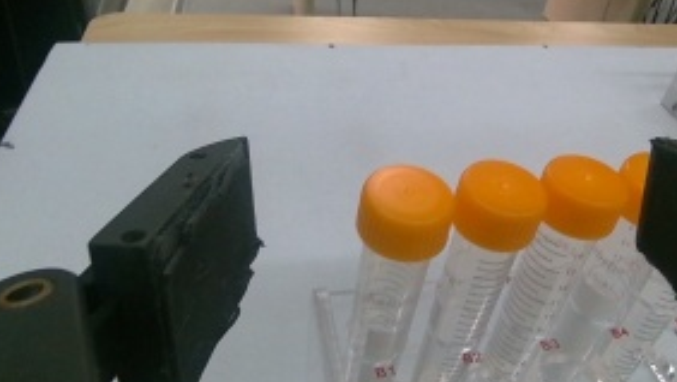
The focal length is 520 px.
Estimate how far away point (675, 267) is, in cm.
8.9
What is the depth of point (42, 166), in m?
0.28
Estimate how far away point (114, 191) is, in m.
0.27
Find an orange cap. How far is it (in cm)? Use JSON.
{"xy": [406, 203], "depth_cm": 11.0}
